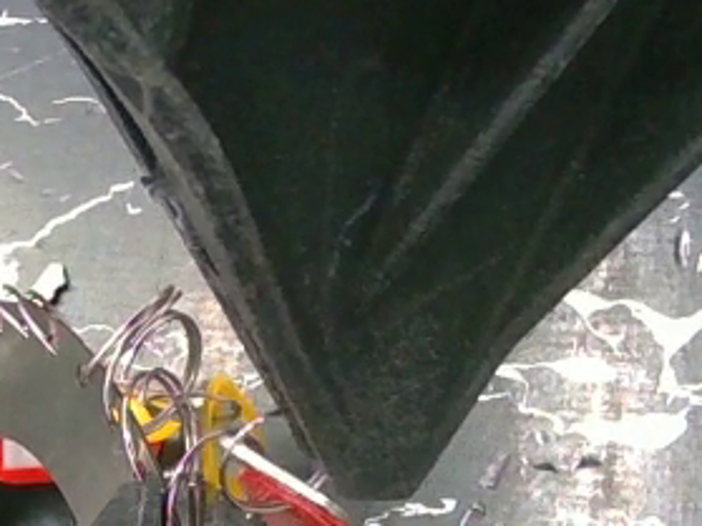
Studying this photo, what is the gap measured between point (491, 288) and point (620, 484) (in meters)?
0.14

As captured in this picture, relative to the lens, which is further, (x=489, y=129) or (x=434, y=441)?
(x=434, y=441)

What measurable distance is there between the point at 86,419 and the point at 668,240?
0.541 ft

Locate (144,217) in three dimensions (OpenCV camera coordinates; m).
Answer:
(-0.058, -0.013, 0.275)

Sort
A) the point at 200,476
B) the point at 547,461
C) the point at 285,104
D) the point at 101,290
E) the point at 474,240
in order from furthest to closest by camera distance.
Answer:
the point at 101,290 > the point at 547,461 > the point at 200,476 > the point at 474,240 > the point at 285,104

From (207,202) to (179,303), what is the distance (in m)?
0.18

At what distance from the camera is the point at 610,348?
258mm

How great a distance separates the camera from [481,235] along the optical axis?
0.370ft

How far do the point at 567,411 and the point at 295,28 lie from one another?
183 mm

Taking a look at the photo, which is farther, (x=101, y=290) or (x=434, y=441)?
(x=101, y=290)

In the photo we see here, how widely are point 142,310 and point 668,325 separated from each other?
0.13 metres

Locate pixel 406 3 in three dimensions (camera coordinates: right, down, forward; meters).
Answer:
(0.005, -0.023, 0.093)

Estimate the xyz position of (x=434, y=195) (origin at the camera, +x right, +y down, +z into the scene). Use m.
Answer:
(0.008, -0.007, 0.103)

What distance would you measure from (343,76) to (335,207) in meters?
0.01

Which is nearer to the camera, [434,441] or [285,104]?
[285,104]

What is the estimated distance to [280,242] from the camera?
0.10m

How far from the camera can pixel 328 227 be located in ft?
0.33

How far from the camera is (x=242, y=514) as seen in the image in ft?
0.45

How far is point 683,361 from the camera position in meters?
0.26

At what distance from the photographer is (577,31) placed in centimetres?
9.2

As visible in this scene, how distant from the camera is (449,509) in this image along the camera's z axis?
24.4 centimetres

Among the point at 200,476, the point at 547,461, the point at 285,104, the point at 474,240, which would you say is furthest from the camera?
the point at 547,461

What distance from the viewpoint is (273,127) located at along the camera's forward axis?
0.302ft
